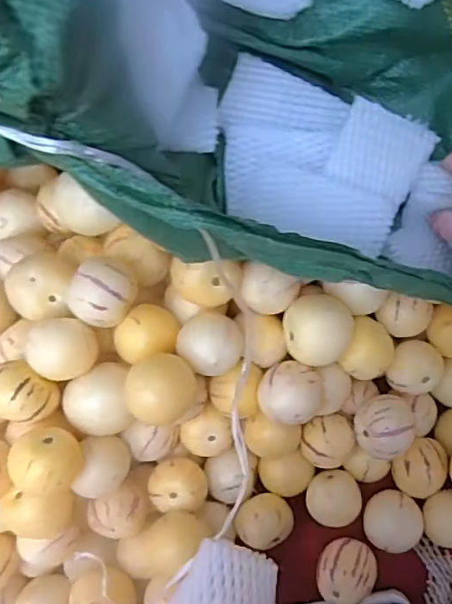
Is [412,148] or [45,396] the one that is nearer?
[412,148]

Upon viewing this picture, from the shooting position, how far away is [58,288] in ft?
1.56

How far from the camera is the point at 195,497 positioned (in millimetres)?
489

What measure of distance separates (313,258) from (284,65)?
17.4 cm

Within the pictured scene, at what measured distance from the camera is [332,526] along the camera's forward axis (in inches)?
19.80

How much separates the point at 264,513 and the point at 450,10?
0.43 meters

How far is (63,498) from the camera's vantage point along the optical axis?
46.6 cm

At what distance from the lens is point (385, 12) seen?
402 millimetres

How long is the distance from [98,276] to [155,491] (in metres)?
0.20

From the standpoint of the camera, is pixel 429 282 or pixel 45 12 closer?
pixel 45 12

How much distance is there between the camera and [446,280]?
356 mm

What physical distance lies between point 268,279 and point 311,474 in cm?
20.0

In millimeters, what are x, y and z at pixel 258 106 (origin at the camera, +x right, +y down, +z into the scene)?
(26, -141, 417)

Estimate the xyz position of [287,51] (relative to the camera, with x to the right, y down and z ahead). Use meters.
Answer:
(0.046, -0.180, 0.417)

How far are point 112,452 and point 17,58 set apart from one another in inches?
13.31

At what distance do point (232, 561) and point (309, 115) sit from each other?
0.32 m

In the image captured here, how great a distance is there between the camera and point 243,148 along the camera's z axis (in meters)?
0.41

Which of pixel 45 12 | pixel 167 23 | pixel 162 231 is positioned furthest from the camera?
pixel 162 231

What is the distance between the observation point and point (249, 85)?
0.42 metres

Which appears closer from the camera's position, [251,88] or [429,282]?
[429,282]

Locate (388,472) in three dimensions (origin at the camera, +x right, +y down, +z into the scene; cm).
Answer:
(15.8, 16.6, 51.2)

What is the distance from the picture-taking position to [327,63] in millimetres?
431

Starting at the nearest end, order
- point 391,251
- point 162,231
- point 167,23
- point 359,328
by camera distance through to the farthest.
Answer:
point 167,23, point 162,231, point 391,251, point 359,328
